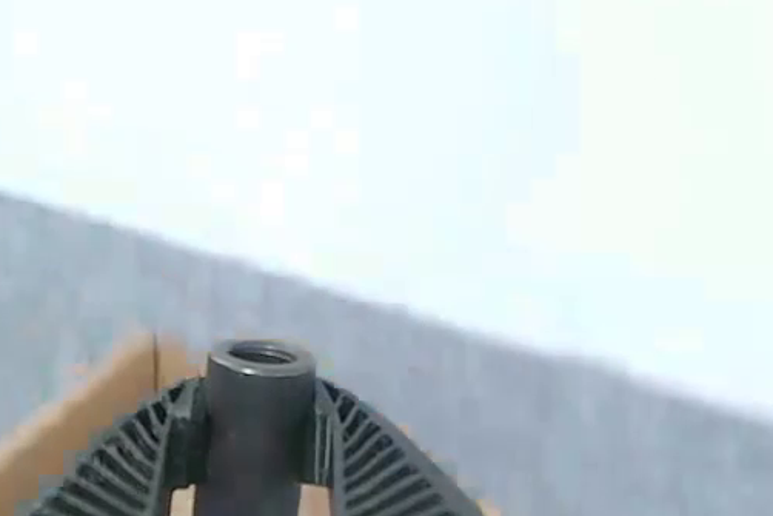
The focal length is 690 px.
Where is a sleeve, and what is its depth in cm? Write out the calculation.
Pixel: (251, 476)
Edge pixels: (206, 451), (309, 461)
Span in the image = sqrt((309 - 206)^2 + (461 - 451)^2) = 103 px
Actual span ≈ 1.8 cm
Distance = focal length * actual span / span in the image = 690 * 1.8 / 103 = 12.1 cm
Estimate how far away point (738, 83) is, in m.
0.316
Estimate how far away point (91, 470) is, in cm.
9.6
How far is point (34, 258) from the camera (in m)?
0.369
